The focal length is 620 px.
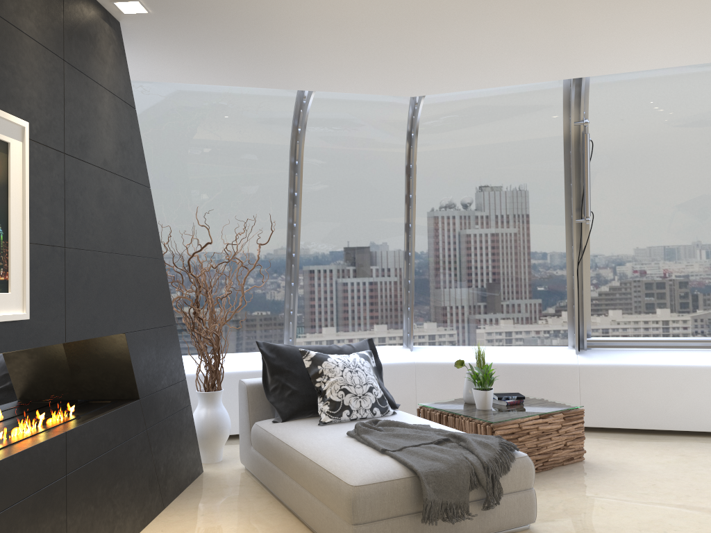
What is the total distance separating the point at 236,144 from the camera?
570cm

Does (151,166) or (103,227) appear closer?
(103,227)

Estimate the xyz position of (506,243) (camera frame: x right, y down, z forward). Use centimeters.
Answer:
(151, -23, 614)

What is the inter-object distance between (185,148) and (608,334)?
14.6 ft

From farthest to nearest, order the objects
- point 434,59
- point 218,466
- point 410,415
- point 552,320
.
1. point 552,320
2. point 218,466
3. point 410,415
4. point 434,59

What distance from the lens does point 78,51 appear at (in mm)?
2988

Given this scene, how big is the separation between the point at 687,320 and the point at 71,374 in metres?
5.32

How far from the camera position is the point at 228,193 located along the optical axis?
19.0 feet

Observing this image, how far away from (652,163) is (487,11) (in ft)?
9.71

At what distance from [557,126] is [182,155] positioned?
11.4 ft

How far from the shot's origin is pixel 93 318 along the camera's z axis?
10.1 ft

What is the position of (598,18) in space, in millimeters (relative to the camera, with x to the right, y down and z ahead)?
(1397, -1429, 3545)

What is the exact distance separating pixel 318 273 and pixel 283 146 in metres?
1.31

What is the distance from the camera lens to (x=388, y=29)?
3.63 m

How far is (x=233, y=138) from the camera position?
5.67 m

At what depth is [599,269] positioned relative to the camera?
596cm

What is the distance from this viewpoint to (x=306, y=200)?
602 cm

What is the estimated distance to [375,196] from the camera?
6.19 metres

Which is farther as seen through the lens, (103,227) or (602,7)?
(602,7)

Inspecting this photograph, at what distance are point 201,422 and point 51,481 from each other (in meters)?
2.25

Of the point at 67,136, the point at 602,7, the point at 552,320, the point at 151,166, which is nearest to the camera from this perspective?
the point at 67,136

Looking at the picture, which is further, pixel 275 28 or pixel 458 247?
pixel 458 247

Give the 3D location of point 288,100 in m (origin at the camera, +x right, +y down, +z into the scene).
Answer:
(-0.60, -1.50, 5.54)
